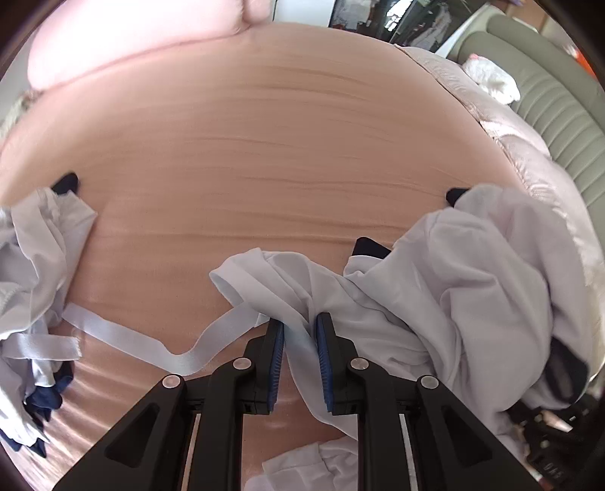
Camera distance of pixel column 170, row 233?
Its depth is about 143 millimeters.
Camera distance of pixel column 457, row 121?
Its depth is about 318 millimeters.
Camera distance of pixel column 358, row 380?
Its depth is about 70 millimeters.
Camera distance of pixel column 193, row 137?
Its depth is about 184 millimeters.
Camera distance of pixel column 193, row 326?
Its depth is about 122 millimeters.
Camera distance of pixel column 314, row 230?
Its depth is about 160 millimeters.
